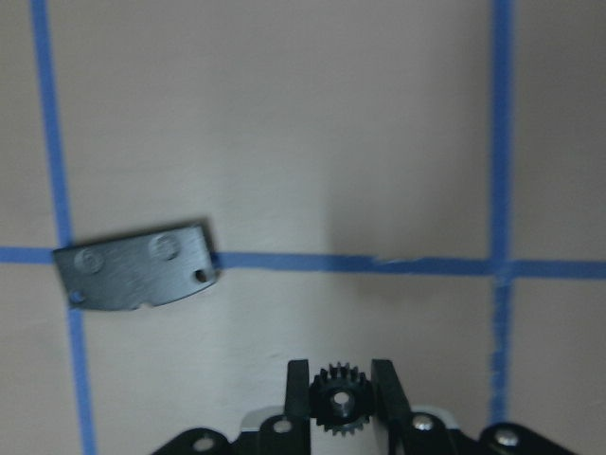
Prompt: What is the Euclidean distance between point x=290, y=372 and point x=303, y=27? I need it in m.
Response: They're about 0.168 metres apart.

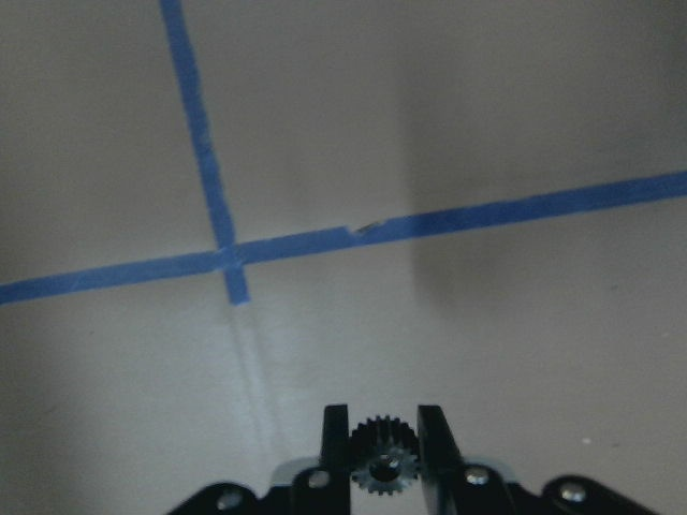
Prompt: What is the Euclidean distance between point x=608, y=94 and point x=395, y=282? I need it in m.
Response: They're about 0.111 metres apart.

